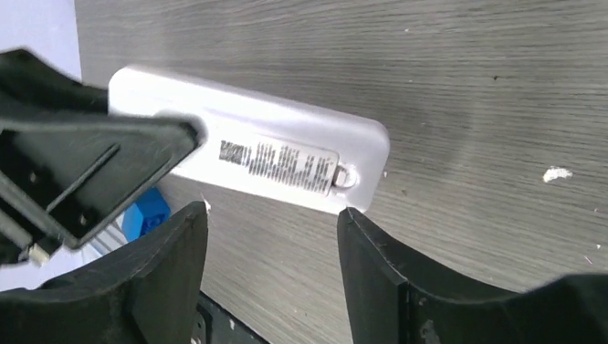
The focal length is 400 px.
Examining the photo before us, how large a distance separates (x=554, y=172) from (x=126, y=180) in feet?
0.62

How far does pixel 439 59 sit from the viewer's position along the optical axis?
19.9cm

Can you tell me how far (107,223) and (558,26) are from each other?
0.21 meters

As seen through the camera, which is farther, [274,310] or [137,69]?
[274,310]

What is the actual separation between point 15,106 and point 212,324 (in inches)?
11.74

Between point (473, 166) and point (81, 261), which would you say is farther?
point (81, 261)

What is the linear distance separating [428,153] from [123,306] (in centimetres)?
17.6

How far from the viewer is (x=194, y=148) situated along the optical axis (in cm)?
17.3

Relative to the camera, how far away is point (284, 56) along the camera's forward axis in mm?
269

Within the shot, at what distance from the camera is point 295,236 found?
292mm

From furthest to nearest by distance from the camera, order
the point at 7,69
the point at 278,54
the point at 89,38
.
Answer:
the point at 89,38, the point at 278,54, the point at 7,69

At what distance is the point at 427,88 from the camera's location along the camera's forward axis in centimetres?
20.6

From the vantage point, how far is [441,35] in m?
0.20

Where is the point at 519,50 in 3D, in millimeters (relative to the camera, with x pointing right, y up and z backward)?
(93, 52, -175)

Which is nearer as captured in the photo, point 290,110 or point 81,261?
point 290,110

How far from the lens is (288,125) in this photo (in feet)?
0.57

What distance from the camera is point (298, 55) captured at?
0.855 feet

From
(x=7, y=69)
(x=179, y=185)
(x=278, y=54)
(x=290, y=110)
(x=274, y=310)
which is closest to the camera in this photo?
(x=290, y=110)

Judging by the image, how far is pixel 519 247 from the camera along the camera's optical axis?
0.19 m

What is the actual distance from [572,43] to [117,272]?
0.597 feet

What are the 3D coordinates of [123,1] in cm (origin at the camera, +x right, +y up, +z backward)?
(-19.8, 18.8, -41.9)

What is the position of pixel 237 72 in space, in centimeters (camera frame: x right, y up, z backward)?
(-5.2, 7.8, -30.6)

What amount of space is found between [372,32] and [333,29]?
0.089 ft
